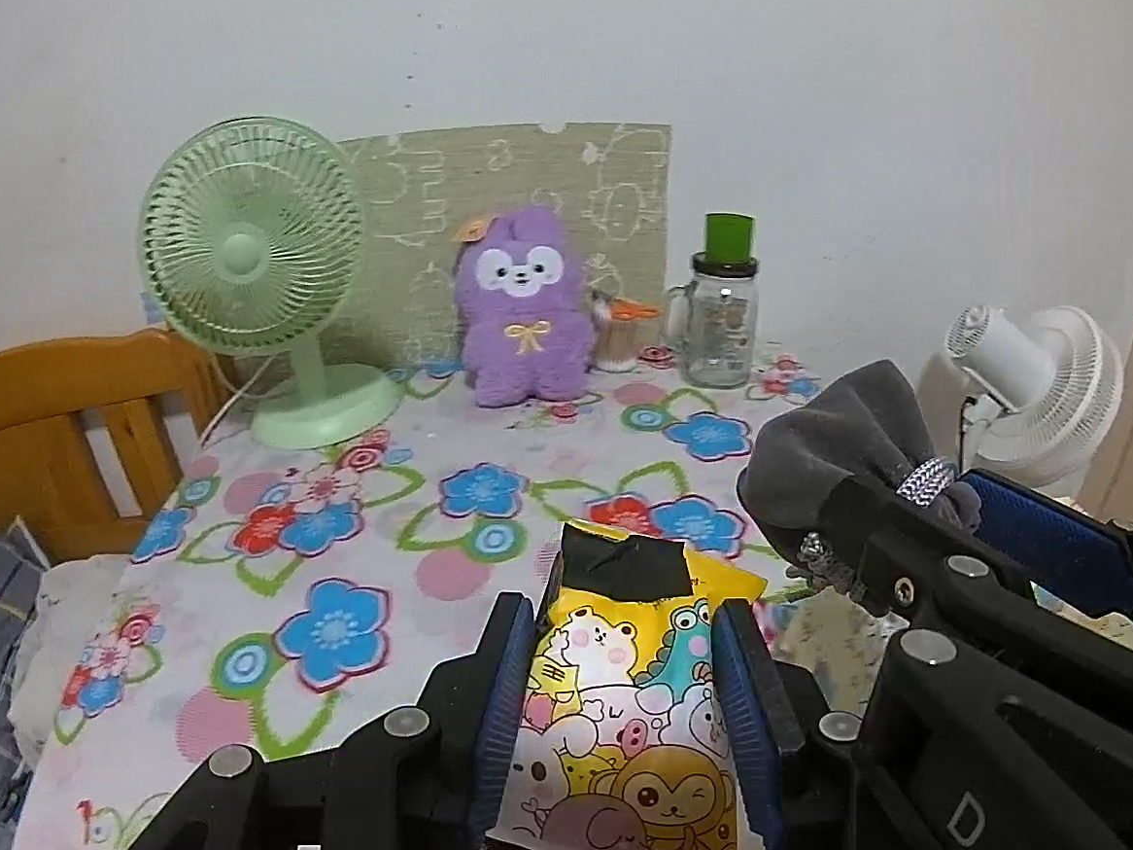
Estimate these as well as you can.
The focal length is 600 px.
Which direction, right or left, gets the purple plush toy over to the green desk fan?
Answer:
left
Seen from the camera, does the green desk fan have to move closer or farther to get over to the purple plush toy?
Answer:
farther
Is the purple plush toy too wide for gripper fingers that max out at 200 millimetres? Write 1 for yes and 0 for no.
Answer:
0
